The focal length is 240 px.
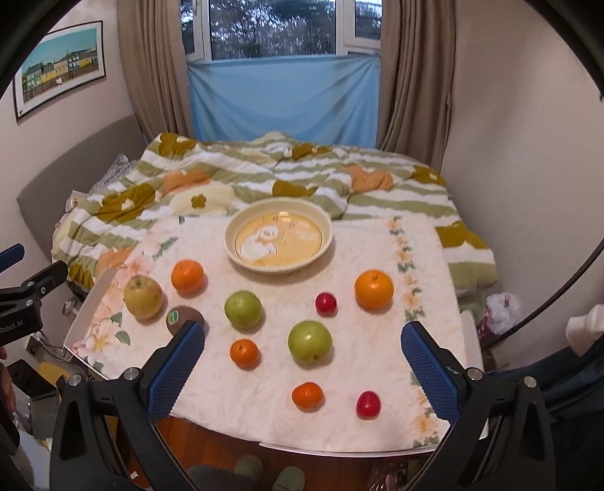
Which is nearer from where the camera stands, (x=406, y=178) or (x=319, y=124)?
(x=406, y=178)

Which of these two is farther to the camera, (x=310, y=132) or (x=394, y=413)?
(x=310, y=132)

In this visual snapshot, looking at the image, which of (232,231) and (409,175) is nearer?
(232,231)

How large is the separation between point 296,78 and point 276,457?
205.4cm

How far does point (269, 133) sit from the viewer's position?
1.376 meters

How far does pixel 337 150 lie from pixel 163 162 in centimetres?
95.6

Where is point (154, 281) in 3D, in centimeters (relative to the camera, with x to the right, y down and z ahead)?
(-24.2, 5.7, 32.5)

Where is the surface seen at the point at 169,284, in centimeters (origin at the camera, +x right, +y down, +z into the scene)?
(-24.2, 6.8, 37.3)

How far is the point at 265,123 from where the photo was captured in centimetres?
149.8

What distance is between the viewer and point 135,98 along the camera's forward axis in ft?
3.709

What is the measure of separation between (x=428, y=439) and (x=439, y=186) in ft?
3.514

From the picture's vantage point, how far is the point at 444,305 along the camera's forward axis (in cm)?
32.2

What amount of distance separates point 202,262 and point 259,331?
0.184m

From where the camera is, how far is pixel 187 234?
1.549 ft

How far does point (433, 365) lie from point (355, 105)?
5.409 feet

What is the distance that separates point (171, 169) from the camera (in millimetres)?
1021

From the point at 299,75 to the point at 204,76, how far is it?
0.686 metres

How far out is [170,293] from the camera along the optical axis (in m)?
0.358

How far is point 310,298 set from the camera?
1.160ft

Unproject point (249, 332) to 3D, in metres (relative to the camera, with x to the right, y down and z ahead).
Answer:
(-0.074, 0.123, 0.311)

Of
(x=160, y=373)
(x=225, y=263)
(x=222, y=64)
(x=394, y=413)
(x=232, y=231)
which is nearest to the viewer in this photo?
(x=160, y=373)

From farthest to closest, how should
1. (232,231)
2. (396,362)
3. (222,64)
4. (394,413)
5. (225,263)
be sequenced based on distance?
(222,64), (232,231), (225,263), (396,362), (394,413)

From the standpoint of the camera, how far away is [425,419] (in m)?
0.201
